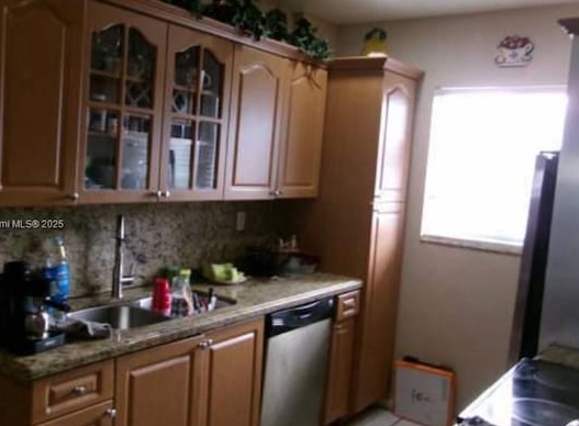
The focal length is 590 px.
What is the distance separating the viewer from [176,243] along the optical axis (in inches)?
124

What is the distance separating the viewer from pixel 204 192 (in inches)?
112

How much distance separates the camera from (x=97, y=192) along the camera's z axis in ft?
7.73

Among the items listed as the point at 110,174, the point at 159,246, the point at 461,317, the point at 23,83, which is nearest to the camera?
the point at 23,83

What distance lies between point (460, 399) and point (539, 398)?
207 cm

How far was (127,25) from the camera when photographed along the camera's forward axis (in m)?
2.37

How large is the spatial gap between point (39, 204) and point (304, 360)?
1623mm

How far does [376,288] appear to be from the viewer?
12.0ft

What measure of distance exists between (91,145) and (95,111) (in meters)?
0.13

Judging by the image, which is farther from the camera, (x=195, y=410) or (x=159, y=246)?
(x=159, y=246)

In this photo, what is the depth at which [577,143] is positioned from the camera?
2.18m

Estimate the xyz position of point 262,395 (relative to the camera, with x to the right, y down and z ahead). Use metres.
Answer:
(-0.13, 0.89, 2.87)

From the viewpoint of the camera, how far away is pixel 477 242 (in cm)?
364

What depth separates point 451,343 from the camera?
3762mm

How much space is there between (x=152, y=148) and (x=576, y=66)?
66.3 inches

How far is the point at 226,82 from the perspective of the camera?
2.88m

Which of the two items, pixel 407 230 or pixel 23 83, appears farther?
pixel 407 230

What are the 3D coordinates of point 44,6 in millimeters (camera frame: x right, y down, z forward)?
(-861, -728, 2074)

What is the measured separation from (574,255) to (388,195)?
60.0 inches

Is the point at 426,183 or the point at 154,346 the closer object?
the point at 154,346

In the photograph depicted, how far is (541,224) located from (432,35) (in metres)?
1.63

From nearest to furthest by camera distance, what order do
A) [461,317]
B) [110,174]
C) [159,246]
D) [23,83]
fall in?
1. [23,83]
2. [110,174]
3. [159,246]
4. [461,317]

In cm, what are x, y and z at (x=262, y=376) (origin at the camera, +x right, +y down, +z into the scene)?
(-13, 79, 286)
